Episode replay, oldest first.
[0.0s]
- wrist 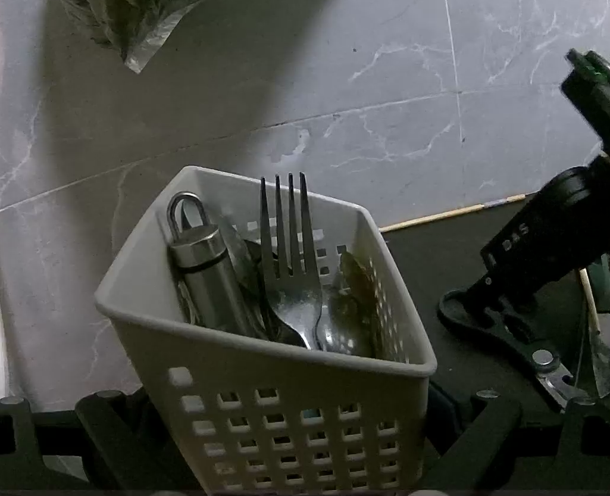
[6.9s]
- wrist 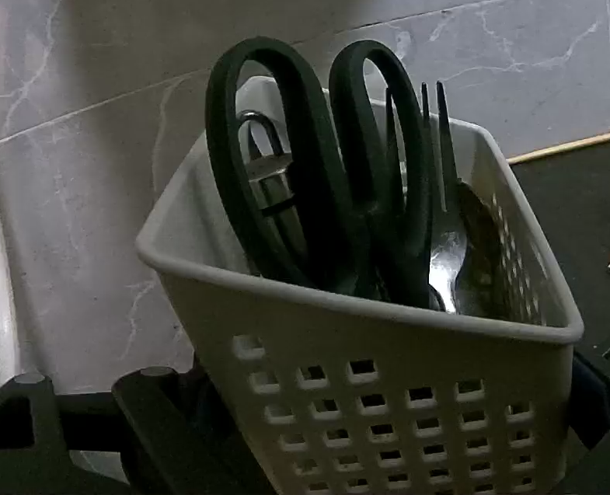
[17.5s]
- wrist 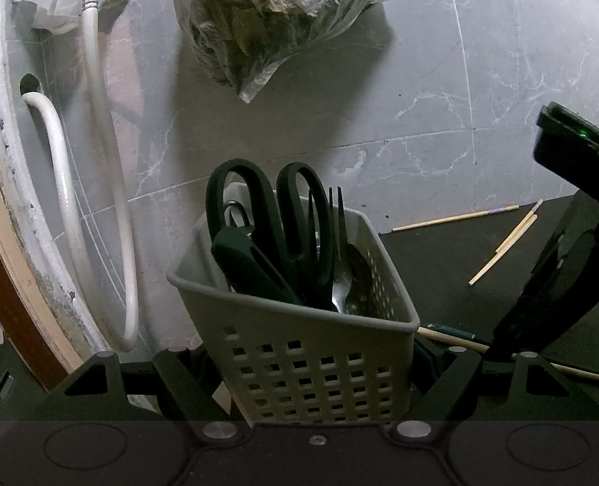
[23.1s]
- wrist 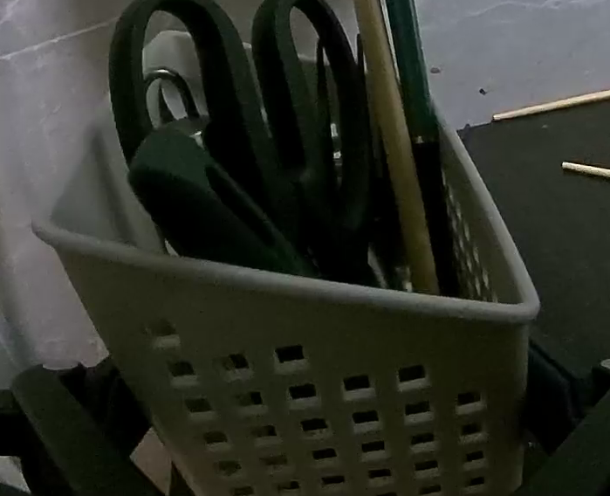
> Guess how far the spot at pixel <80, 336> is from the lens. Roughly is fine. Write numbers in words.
fifty-seven centimetres
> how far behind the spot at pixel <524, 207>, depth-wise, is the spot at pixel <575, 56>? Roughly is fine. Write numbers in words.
seven centimetres
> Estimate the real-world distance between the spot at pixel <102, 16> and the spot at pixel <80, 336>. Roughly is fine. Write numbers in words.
twenty-nine centimetres
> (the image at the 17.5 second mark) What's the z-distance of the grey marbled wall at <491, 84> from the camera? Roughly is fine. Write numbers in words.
forty centimetres
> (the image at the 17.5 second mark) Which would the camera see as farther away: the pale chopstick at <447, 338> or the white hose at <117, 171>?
the white hose
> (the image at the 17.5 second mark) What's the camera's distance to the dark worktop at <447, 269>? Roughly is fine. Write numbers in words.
thirty-seven centimetres
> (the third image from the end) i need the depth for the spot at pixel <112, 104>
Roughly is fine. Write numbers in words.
forty-two centimetres
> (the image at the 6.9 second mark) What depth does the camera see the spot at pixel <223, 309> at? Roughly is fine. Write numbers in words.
ten centimetres
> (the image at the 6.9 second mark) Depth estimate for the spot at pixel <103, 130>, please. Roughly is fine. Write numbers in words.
forty-three centimetres
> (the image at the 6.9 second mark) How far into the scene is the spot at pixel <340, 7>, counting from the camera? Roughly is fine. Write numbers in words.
forty centimetres
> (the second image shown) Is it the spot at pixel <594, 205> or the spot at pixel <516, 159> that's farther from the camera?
the spot at pixel <516, 159>
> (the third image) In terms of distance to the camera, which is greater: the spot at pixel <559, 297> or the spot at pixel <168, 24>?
the spot at pixel <168, 24>
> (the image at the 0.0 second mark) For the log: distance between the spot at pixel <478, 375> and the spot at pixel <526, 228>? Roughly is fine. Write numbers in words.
eleven centimetres
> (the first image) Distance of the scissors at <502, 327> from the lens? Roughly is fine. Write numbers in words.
thirty centimetres
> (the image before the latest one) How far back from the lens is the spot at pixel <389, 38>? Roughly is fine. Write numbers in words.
thirty-eight centimetres
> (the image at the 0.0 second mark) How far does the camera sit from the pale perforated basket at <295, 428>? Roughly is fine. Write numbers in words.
eleven centimetres
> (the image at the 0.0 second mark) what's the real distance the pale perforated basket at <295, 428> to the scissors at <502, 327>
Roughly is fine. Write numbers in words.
twenty-four centimetres
